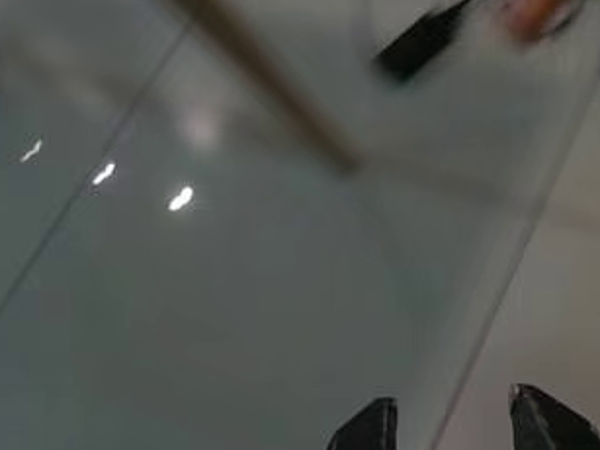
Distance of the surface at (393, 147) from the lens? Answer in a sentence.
Seen from the camera, the surface at (393, 147) lies at a depth of 992 mm.
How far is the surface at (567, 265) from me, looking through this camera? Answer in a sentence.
From the lens, the surface at (567, 265) is about 846 mm away.
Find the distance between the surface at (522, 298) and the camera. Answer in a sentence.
From where the picture was taken, the surface at (522, 298) is about 846 mm away.
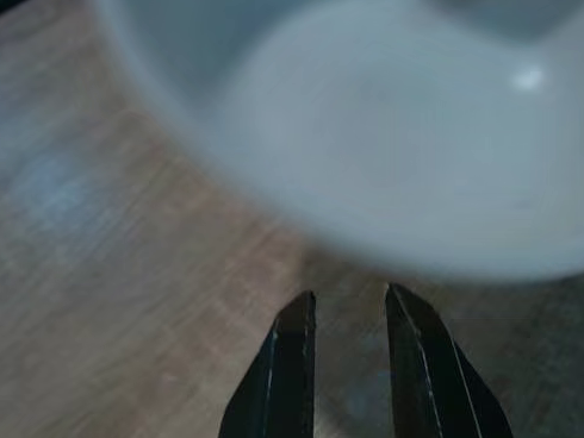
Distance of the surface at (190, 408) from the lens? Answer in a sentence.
Seen from the camera, the surface at (190, 408) lies at a depth of 151 mm.
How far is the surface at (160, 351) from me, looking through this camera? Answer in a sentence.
From the lens, the surface at (160, 351) is about 169 mm away.
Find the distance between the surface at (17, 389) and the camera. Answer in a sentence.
From where the picture was taken, the surface at (17, 389) is about 173 mm away.
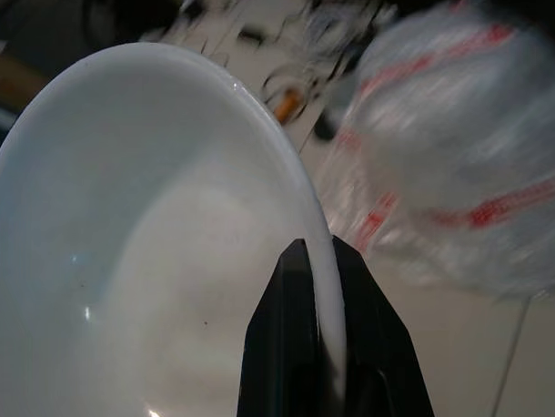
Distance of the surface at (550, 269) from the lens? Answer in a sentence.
Seen from the camera, the surface at (550, 269) lies at a depth of 579 mm.
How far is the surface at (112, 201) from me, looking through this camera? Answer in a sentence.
From the lens, the surface at (112, 201) is about 142 mm away.
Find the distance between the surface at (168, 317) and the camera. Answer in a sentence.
From where the picture was taken, the surface at (168, 317) is about 135 mm away.
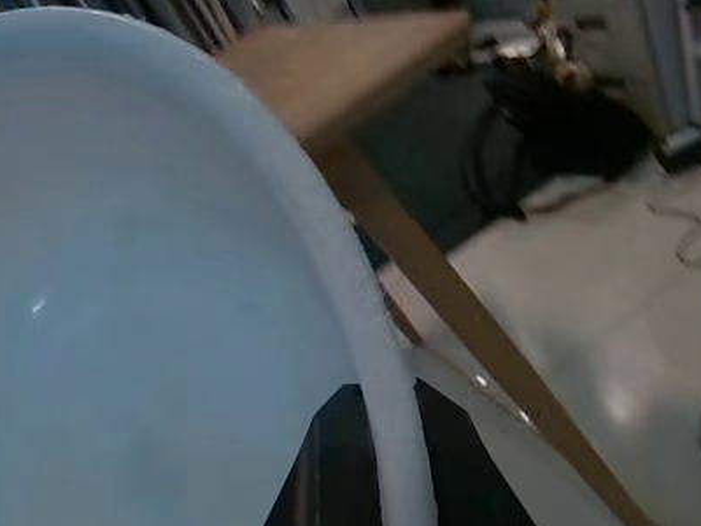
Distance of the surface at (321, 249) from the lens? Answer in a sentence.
Seen from the camera, the surface at (321, 249) lies at a depth of 77 mm.
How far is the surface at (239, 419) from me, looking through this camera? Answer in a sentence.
From the lens, the surface at (239, 419) is about 119 mm away.
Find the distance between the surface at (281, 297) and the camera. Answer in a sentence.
From where the picture was taken, the surface at (281, 297) is about 110 mm away.
